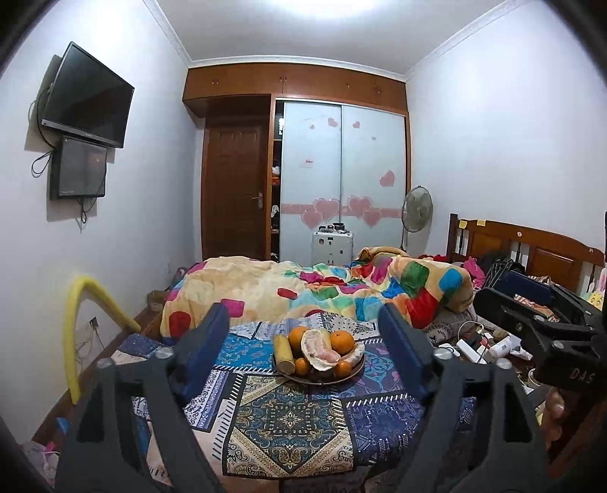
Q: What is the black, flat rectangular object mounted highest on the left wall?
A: A television or monitor screen
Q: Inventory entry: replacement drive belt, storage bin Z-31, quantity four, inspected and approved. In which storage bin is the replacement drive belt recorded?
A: Bin Z-31
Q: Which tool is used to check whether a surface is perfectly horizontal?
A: A spirit level
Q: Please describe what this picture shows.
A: The picture shows a room in which a plate of fruit rests on patterned patchwork fabric in front of a rumpled multicoloured cover, with a wardrobe behind and dark gripper parts in the foreground.
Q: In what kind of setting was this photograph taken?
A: The photograph was taken in a cluttered bedroom with white walls.
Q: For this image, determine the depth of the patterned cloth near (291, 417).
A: roughly 0.30 m
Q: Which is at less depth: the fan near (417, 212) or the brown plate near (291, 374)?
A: the brown plate
